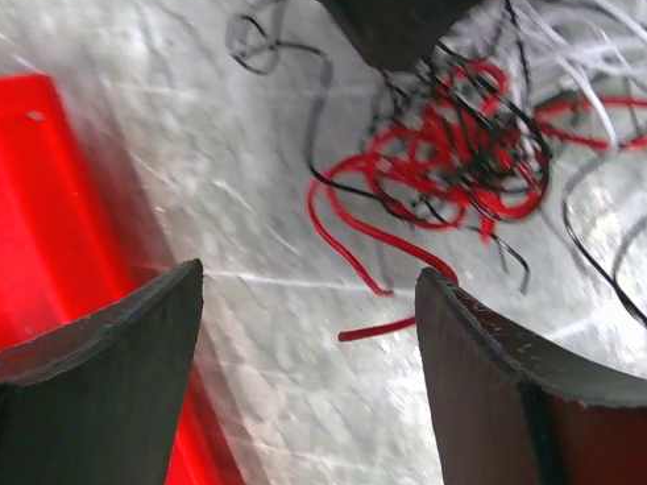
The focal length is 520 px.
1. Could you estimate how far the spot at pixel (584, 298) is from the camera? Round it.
About 19 centimetres
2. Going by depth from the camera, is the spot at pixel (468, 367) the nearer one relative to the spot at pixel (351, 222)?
Yes
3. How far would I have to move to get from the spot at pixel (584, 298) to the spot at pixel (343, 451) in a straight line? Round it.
About 12 centimetres
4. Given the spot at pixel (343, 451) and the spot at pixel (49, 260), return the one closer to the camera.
The spot at pixel (49, 260)
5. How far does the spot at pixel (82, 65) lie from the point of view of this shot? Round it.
About 21 centimetres
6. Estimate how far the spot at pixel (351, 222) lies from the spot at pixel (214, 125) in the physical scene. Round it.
About 7 centimetres
